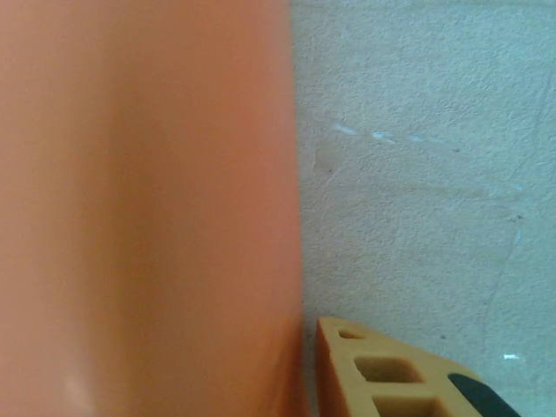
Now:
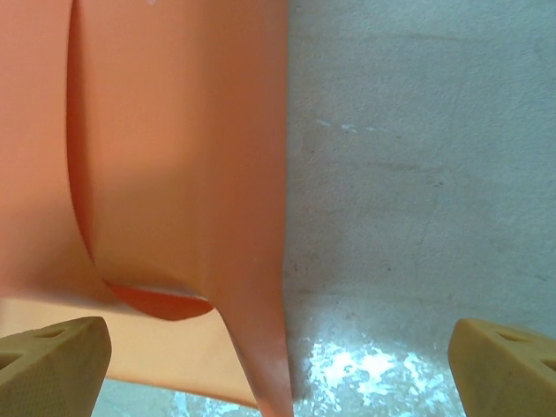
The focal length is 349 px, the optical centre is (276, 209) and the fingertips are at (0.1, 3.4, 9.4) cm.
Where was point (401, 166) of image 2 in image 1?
[461, 191]
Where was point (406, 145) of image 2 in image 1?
[467, 161]
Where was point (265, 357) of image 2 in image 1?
out of view
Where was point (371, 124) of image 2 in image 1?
[416, 132]
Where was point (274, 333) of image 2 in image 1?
out of view
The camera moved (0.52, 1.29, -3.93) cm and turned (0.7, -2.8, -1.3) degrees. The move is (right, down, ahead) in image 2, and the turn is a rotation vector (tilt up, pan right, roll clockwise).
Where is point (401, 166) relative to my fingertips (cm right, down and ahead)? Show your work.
Match in image 1: (461, 191)
Lens distortion: small
Without the rotation = (461, 191) rotated by (-0.7, 2.8, 1.3) degrees = (484, 199)
Disparity in x = 484 - 401 = 83 px
Pixels from centre = 484 - 276 = 208 px
Depth = (focal length · move right - pixels from centre · move ahead) / disparity = (349 · 0.52 - 208 · (-3.93)) / 83 = (181.48 - (-817.44)) / 83 = 998.92 / 83 = 12.0 cm
Right of the camera = (x - centre x) · depth / focal length = (401 - 276) · 12.0 / 349 = 4.3 cm
Down from the camera = (y - centre y) · depth / focal length = (166 - 209) · 12.0 / 349 = -1.5 cm
From the fingertips = (right, down, depth) - fingertips = (4.3, -1.5, 12.0) - (0.1, 3.4, 9.4) = (4.2, -4.9, 2.6) cm
If I closed now, would that point be between the fingertips? no
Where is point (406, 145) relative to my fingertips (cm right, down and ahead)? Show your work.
Match in image 1: (467, 161)
Lens distortion: small
Without the rotation = (467, 161) rotated by (-0.7, 2.8, 1.3) degrees = (491, 169)
Disparity in x = 491 - 406 = 85 px
Pixels from centre = 491 - 276 = 215 px
Depth = (focal length · move right - pixels from centre · move ahead) / disparity = (349 · 0.52 - 215 · (-3.93)) / 85 = (181.48 - (-844.95)) / 85 = 1026.43 / 85 = 12.1 cm
Right of the camera = (x - centre x) · depth / focal length = (406 - 276) · 12.1 / 349 = 4.5 cm
Down from the camera = (y - centre y) · depth / focal length = (145 - 209) · 12.1 / 349 = -2.2 cm
From the fingertips = (right, down, depth) - fingertips = (4.5, -2.2, 12.1) - (0.1, 3.4, 9.4) = (4.4, -5.6, 2.7) cm
If I closed now, would that point be between the fingertips? no
